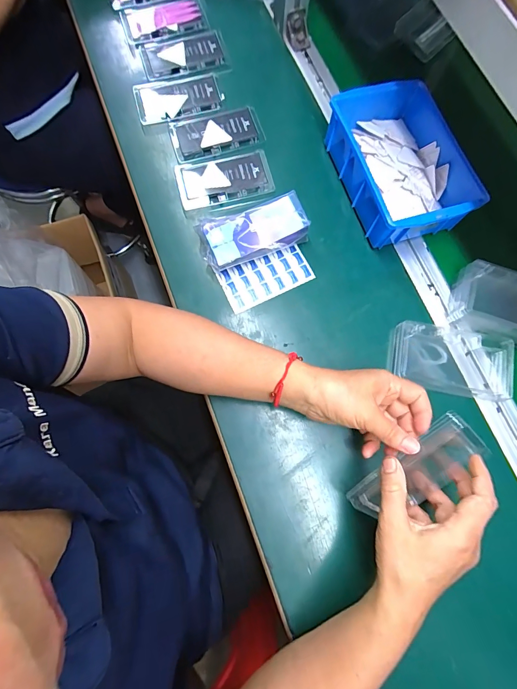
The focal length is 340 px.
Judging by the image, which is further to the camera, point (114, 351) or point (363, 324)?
point (363, 324)

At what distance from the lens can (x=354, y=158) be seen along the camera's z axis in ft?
1.402

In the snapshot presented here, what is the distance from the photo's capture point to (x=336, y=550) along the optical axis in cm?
36.8

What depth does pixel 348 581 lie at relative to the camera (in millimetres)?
357

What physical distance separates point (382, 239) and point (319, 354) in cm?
16.4

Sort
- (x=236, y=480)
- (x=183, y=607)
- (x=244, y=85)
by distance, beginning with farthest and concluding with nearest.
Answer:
1. (x=244, y=85)
2. (x=236, y=480)
3. (x=183, y=607)

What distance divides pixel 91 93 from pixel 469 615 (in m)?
1.033

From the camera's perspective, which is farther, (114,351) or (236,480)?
(236,480)

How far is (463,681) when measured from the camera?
1.118 feet

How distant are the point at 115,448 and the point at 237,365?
135 millimetres

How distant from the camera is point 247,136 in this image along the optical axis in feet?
1.590

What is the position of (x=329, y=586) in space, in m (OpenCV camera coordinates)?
(0.075, 0.253, 0.357)

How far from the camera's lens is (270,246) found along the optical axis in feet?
1.395

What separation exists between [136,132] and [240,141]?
0.505 ft

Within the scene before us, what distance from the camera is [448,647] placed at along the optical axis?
1.169 feet

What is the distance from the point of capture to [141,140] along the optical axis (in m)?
0.493

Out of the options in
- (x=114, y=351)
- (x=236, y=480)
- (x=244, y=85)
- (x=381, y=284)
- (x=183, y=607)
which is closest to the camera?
(x=183, y=607)

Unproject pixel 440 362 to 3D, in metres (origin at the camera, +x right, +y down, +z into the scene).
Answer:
(0.218, 0.022, 0.408)

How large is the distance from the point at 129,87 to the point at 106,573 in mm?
633

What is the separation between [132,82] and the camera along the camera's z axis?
20.93 inches

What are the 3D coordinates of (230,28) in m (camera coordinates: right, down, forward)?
(-0.046, -0.520, 0.561)

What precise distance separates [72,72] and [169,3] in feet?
0.861

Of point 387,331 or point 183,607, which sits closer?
point 183,607
